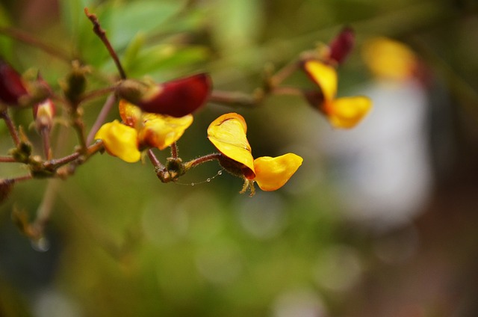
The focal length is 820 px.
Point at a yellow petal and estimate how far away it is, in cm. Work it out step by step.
Location: (231, 138)
Edges: (218, 117), (253, 172)
Size in pixels = sqrt((253 - 218)^2 + (172 - 117)^2) = 65 px
True size ≈ 1.0 cm
Distance from the camera = focal length * true size / size in pixels = 820 * 1.0 / 65 = 12.6 cm
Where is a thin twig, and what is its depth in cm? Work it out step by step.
Location: (105, 41)
Edges: (86, 7), (125, 78)
Size in pixels = sqrt((125 - 86)^2 + (78 - 7)^2) = 81 px
True size ≈ 1.4 cm
Distance from the camera = focal length * true size / size in pixels = 820 * 1.4 / 81 = 14.2 cm
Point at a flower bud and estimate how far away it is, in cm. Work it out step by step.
Location: (169, 95)
Edges: (121, 97), (210, 92)
Size in pixels = sqrt((210 - 121)^2 + (97 - 92)^2) = 89 px
True size ≈ 1.4 cm
Distance from the camera = focal length * true size / size in pixels = 820 * 1.4 / 89 = 12.9 cm
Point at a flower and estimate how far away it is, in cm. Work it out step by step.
Location: (140, 131)
Edges: (95, 138), (192, 122)
Size in pixels = sqrt((192 - 95)^2 + (138 - 122)^2) = 98 px
True size ≈ 1.6 cm
Distance from the camera = focal length * true size / size in pixels = 820 * 1.6 / 98 = 13.4 cm
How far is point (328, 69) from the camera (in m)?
0.175
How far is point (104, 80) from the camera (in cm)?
18.5
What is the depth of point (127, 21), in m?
0.206
